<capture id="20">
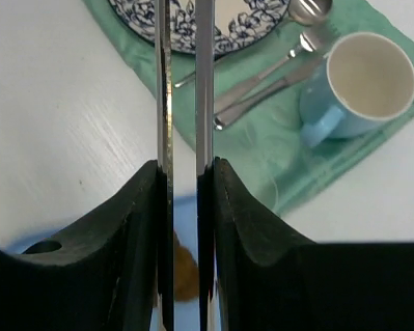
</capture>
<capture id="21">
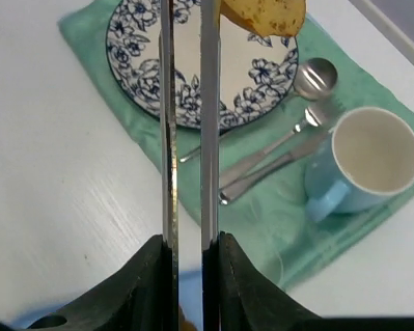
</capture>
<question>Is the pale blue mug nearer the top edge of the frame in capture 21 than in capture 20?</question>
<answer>no</answer>
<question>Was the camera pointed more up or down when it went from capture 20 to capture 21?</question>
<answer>up</answer>
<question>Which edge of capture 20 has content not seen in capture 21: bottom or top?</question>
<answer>bottom</answer>
